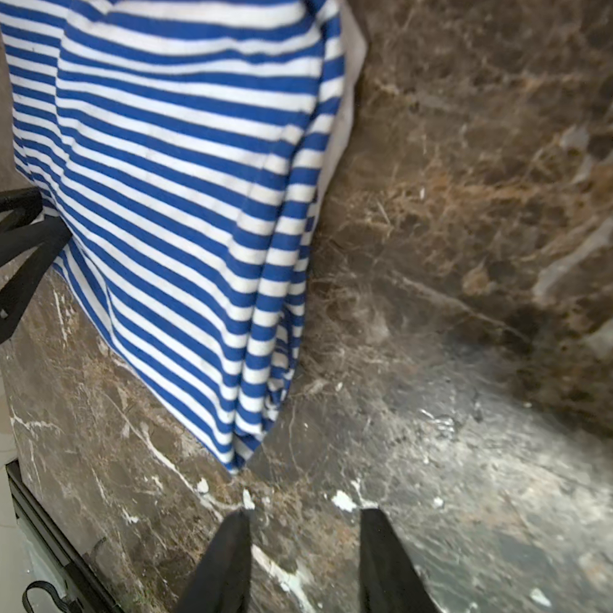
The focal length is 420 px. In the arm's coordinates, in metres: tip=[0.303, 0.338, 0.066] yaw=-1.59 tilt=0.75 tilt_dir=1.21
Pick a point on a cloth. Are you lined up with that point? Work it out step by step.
Cloth: at (179, 87)
Where the gripper would land if lowered vertically: (416, 435)
Gap right in the image ≈ -0.091 m
Gap up in the image ≈ 0.106 m
Image right, in the arm's axes = (cos(yaw), sin(yaw)) = (cos(-1.59), sin(-1.59)) = (-0.019, -1.000)
Image up, in the arm's axes = (-sin(yaw), cos(yaw)) = (1.000, -0.019)
Move = gap right · image right + gap up · image up = -0.091 · (-0.019, -1.000) + 0.106 · (1.000, -0.019) = (0.108, 0.089) m
Target = tip + move = (0.303, 0.338) + (0.108, 0.089) = (0.411, 0.427) m
Distance to move = √(0.108² + 0.089²) = 0.140 m
Lined up (within 0.02 m)? 0.140 ≥ 0.02, so no
